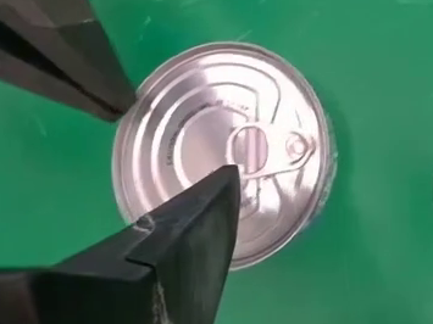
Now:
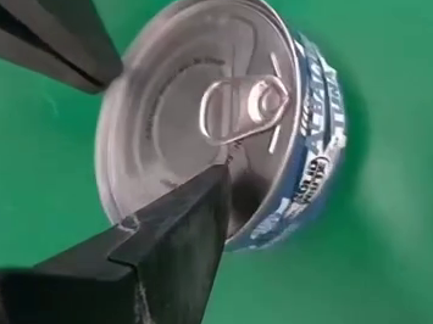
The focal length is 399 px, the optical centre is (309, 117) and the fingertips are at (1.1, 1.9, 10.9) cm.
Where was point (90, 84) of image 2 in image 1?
[106, 113]
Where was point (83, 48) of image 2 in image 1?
[103, 80]
